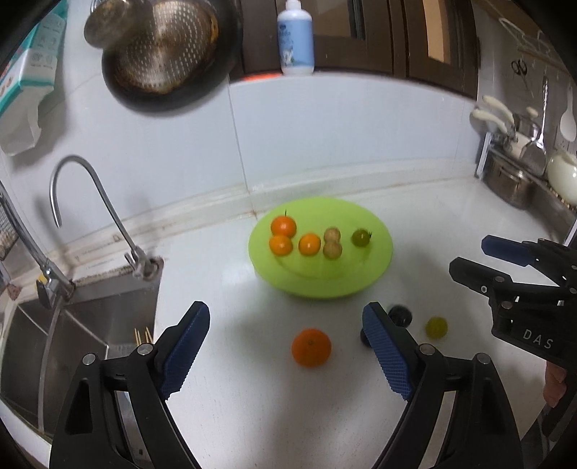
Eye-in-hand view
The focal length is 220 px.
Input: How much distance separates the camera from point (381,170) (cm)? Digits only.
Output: 43.0
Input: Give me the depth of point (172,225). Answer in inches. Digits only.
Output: 15.5
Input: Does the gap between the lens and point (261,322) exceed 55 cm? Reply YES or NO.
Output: NO.
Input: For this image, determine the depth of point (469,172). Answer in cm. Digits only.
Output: 49.3
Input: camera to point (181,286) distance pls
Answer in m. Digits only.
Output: 0.307
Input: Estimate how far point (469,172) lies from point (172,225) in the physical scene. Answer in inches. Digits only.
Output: 32.6
